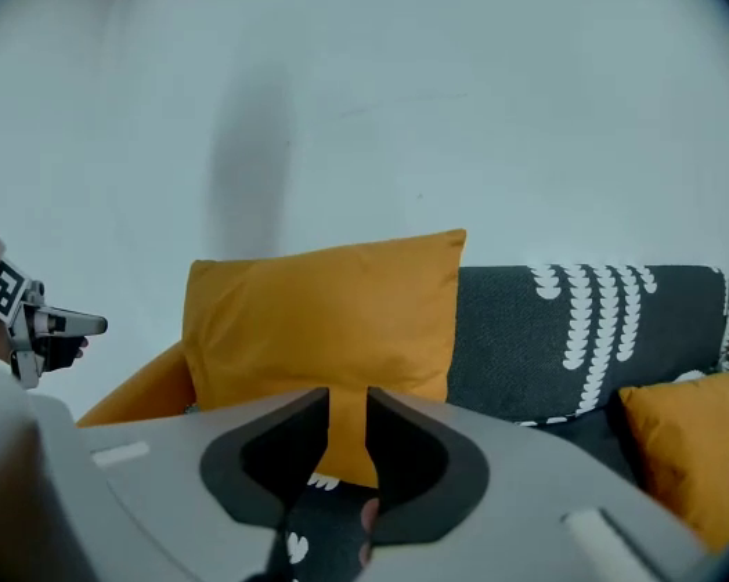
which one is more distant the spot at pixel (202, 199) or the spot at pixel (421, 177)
The spot at pixel (202, 199).

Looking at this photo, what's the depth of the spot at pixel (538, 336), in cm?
Roughly 28.9 centimeters.

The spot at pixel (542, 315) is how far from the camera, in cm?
Roughly 28.5 centimeters.

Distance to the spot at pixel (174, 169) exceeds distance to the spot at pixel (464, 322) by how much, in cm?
Roughly 9.2 centimeters.

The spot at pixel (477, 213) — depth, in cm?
Roughly 31.7 centimeters.

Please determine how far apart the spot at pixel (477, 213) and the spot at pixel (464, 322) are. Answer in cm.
Roughly 18.2 centimeters.

